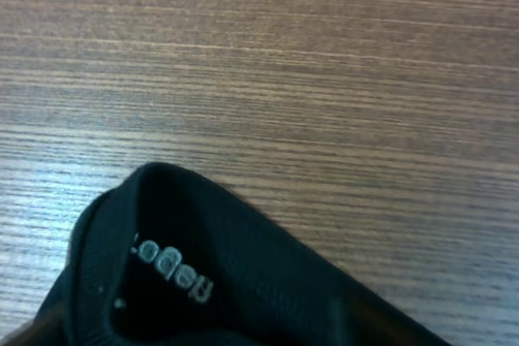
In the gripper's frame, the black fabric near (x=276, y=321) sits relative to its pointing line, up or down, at 4 millimeters down.
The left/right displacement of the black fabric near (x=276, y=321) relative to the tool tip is 18 millimeters right.
